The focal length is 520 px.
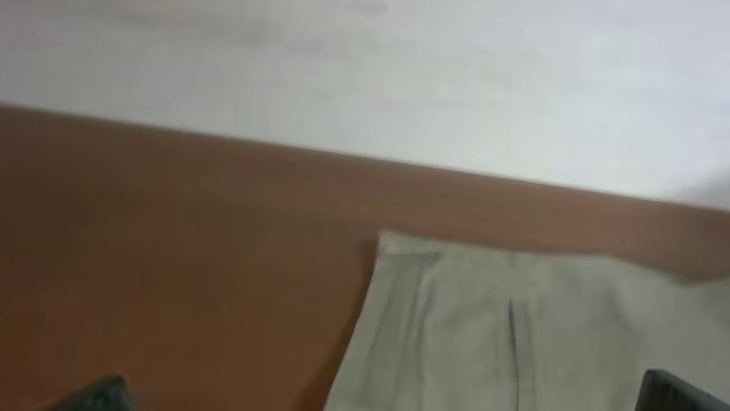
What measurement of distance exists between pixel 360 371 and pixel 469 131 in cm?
35.9

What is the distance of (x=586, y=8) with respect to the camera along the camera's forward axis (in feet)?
1.750

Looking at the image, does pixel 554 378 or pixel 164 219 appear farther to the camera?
pixel 164 219

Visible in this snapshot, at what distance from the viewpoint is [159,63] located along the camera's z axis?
595 mm

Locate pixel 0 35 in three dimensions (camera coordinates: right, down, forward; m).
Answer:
(-0.403, -0.188, 0.595)

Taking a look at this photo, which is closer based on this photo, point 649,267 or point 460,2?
point 649,267

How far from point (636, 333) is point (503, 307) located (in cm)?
10.6

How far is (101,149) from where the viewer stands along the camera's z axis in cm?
55.9

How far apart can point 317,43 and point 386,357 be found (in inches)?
14.36

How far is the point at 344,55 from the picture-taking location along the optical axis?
1.888 feet

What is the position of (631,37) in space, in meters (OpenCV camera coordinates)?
(0.285, -0.180, 0.543)

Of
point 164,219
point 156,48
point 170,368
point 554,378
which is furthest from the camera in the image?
point 156,48

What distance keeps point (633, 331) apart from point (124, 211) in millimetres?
435

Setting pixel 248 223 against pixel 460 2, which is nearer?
pixel 248 223

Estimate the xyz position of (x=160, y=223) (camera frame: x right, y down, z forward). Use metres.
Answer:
(-0.174, 0.015, 0.452)

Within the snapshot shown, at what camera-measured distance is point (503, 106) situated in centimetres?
58.9

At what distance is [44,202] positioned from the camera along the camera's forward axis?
1.510 ft

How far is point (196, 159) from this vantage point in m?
0.567

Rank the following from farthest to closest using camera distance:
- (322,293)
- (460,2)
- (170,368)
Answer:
(460,2) → (322,293) → (170,368)

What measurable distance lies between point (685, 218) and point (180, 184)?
1.851 ft

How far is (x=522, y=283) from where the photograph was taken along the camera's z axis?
436 mm

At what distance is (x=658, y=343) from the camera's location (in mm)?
389

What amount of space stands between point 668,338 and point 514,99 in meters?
0.302
